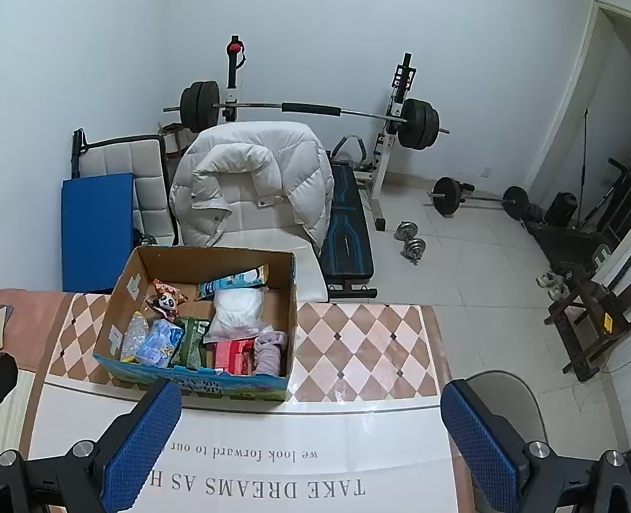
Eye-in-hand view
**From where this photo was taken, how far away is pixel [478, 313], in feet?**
around 5.4 ft

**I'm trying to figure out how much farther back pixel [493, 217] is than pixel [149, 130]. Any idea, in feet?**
around 2.6 ft

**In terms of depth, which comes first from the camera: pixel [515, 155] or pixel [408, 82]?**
pixel [408, 82]

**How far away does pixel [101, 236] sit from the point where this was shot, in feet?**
around 3.1 ft

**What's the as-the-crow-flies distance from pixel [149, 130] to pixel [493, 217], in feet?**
around 8.8 ft

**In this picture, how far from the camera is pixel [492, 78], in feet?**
around 5.9 ft

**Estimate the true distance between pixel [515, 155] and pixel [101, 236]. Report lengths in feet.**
around 9.7 ft

